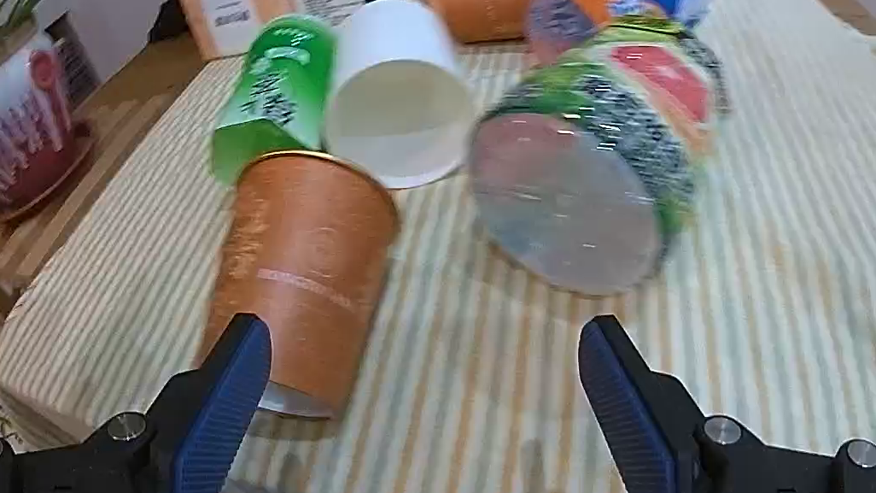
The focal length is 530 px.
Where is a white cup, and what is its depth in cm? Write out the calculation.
Position in the image: (400, 95)
Edge pixels: (334, 86), (472, 99)
Apparent size = sqrt((472 - 334)**2 + (99 - 86)**2) = 139 px
Actual size ~ 6.4 cm
Distance = focal length * actual size / apparent size = 530 * 6.4 / 139 = 24.4 cm
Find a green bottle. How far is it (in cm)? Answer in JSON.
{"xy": [271, 95], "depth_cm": 26.2}
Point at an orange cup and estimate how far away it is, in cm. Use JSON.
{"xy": [306, 266], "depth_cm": 17.0}
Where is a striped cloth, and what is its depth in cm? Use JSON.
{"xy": [805, 274], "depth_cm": 17.8}
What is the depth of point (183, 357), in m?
0.217
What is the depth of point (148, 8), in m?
2.021
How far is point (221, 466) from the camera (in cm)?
7.9
